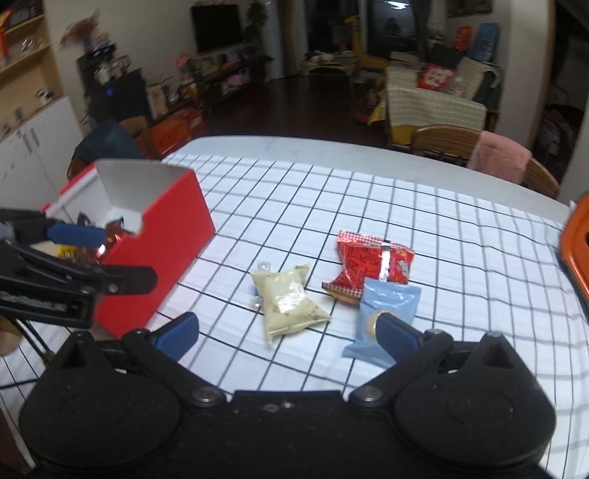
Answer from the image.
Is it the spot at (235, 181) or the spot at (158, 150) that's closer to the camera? spot at (235, 181)
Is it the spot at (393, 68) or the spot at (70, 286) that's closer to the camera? spot at (70, 286)
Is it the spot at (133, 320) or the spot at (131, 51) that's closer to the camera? spot at (133, 320)
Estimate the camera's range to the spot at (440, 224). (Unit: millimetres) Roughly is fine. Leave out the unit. 366
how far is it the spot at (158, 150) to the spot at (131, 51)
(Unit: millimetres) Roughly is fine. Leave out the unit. 1287
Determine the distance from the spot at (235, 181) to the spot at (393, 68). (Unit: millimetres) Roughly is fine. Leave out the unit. 2476
